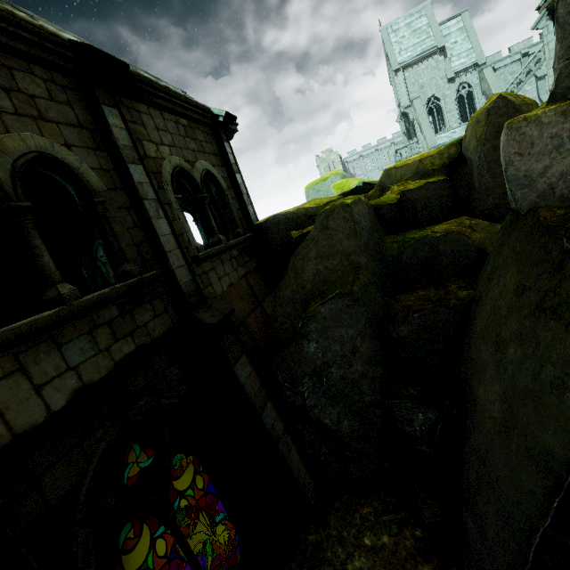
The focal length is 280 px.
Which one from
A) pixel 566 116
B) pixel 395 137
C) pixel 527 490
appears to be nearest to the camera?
pixel 527 490

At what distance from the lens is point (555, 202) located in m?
3.89

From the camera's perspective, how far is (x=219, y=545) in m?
6.47

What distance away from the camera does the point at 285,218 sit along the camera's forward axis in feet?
25.9

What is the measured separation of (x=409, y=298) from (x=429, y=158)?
4.67 meters

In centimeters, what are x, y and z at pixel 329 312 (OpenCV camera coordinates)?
(93, 56, 587)

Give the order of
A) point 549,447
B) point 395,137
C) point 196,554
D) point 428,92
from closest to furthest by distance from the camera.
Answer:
point 549,447, point 196,554, point 428,92, point 395,137

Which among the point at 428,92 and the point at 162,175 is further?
the point at 428,92

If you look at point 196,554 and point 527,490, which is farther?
point 196,554

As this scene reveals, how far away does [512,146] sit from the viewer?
4.30 m

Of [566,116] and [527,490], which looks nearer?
[527,490]

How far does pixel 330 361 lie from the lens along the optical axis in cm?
599

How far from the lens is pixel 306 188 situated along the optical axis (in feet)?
47.9

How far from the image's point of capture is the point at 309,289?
6590mm

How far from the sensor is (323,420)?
6234 mm

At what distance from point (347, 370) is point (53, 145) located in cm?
598

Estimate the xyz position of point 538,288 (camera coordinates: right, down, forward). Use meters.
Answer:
(3.07, 0.04, 3.46)

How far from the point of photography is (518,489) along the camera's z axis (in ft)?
10.4

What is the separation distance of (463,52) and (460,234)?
3931 centimetres

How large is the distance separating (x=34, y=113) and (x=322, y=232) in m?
5.04

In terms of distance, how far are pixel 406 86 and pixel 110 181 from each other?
4004cm

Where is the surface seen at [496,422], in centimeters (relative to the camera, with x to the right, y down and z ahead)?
(280, 182, 378)

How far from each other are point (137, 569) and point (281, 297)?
23.4 feet
